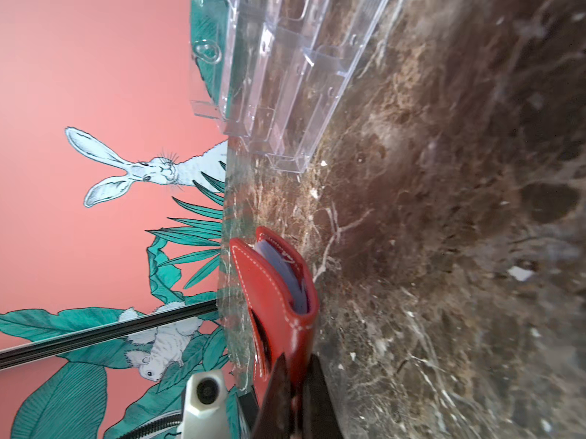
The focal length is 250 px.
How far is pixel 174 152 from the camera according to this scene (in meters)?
0.537

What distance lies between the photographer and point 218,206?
66.9 cm

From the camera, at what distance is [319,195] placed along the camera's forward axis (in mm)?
239

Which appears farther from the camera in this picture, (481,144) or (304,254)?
(304,254)

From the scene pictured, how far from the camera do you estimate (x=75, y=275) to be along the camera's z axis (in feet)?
2.063

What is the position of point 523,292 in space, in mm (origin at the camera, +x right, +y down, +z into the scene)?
(101, 30, 106)

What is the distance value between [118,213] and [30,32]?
320 mm

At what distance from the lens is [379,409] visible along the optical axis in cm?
19.0

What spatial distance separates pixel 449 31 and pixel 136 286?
2.819 feet

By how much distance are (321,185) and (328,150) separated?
0.104ft

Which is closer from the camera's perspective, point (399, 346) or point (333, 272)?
point (399, 346)

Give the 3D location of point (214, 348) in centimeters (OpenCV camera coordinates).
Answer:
(-26.8, 41.3, 83.0)

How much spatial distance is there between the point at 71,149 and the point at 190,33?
29.7cm

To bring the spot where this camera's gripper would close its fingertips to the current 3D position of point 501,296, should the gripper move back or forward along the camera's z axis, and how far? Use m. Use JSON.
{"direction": "forward", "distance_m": 0.021}

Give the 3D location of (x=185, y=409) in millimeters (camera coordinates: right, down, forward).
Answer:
(-97, 161, 217)

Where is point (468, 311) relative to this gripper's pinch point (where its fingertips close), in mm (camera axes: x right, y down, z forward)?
(93, -8, 34)

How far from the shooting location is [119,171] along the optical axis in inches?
20.45

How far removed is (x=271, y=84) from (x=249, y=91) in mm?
24

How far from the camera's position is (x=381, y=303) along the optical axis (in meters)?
0.180

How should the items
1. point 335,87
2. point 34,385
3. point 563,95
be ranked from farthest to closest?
point 34,385
point 335,87
point 563,95

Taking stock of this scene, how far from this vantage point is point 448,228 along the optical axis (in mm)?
133

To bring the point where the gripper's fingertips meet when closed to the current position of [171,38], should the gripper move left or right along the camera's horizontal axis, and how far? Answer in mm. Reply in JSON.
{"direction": "left", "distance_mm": 202}

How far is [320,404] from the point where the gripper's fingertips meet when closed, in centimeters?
2.9

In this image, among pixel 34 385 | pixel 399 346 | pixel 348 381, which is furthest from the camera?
pixel 34 385

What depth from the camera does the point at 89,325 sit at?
0.752 metres

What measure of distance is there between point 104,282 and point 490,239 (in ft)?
2.781

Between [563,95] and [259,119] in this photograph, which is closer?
[563,95]
